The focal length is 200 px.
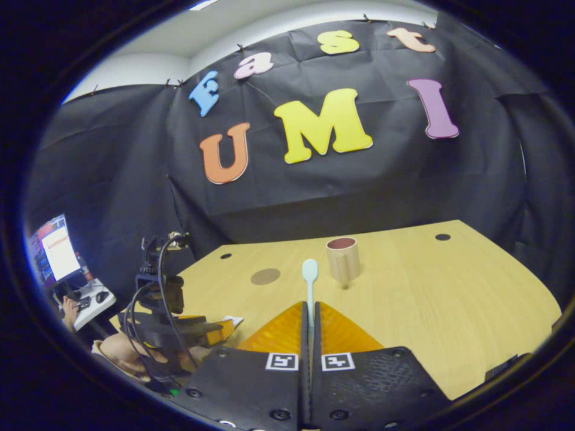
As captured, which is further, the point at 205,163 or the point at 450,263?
the point at 205,163

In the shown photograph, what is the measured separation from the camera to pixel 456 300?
0.700 feet

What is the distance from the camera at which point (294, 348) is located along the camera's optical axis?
7.6 cm

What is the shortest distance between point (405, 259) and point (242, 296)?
441 millimetres

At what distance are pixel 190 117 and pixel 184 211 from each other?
647mm

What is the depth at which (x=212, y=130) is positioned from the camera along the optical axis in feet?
2.86

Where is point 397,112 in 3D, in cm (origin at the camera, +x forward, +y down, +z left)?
(52.3, -44.2, -38.8)

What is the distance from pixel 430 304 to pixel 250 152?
2.888 feet

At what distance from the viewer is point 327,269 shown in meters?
0.50

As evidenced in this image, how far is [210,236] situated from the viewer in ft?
3.38

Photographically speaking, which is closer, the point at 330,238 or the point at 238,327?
the point at 238,327

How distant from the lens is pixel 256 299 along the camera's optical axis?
0.43 metres

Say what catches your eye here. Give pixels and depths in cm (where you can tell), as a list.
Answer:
- cup (342, 258): 38.8 cm
- coaster (265, 276): 53.2 cm
- monitor (54, 248)
- pale toothbrush (309, 275): 15.0 cm
- desk (463, 299)

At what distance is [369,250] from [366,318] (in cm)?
29.8

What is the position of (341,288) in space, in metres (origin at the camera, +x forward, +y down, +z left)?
(0.396, 0.189, -0.119)

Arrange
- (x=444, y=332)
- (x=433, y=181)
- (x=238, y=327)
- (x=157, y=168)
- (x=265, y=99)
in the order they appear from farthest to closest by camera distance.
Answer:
(x=157, y=168) → (x=265, y=99) → (x=433, y=181) → (x=238, y=327) → (x=444, y=332)

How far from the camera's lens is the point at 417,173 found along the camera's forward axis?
560mm

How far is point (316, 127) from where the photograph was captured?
67.6 centimetres
